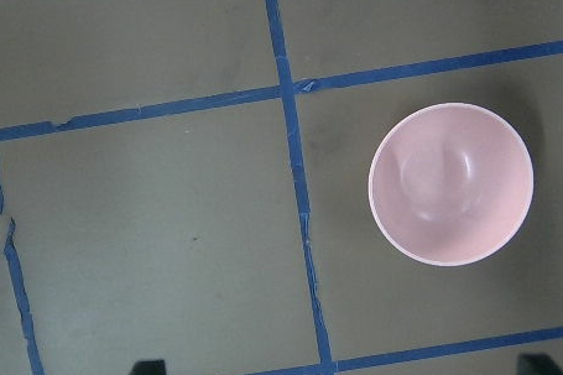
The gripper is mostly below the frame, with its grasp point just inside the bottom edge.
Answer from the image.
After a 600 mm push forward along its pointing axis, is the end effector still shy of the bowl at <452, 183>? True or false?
false
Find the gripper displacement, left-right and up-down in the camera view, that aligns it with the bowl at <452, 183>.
Relative to where the gripper currently aims, the bowl at <452, 183> lies 112 mm right and 10 mm up.
